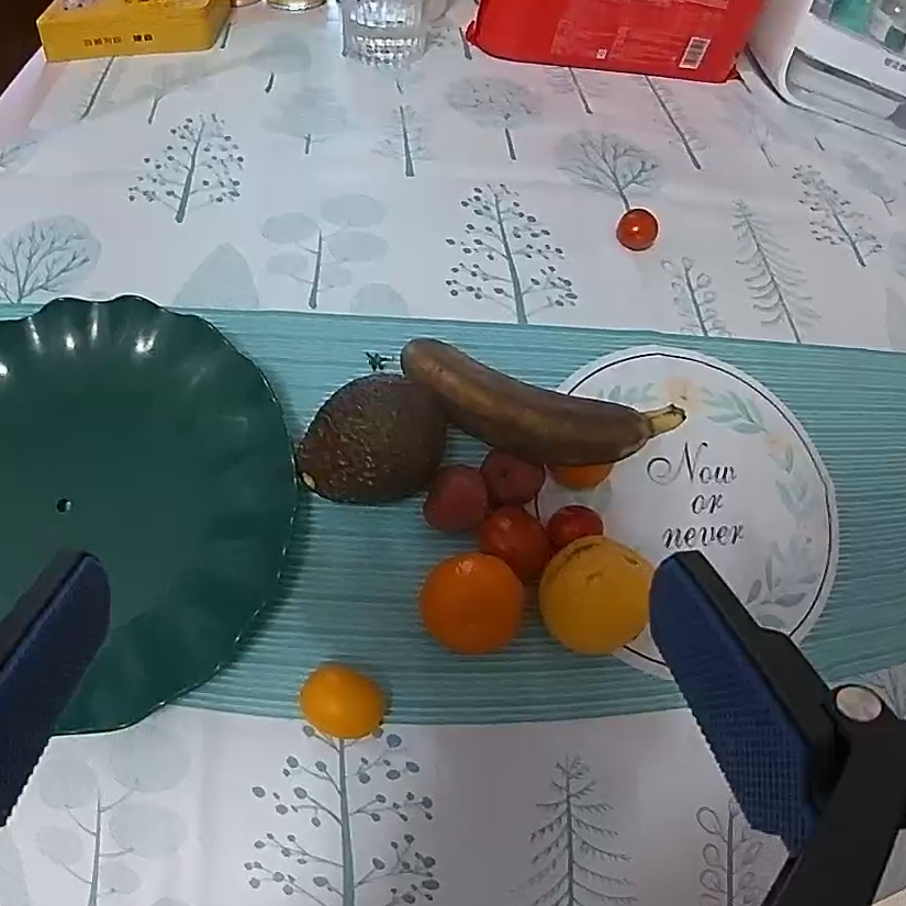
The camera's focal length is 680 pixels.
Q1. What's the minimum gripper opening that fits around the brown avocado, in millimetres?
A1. 61 millimeters

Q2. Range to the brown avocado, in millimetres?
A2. 297 millimeters

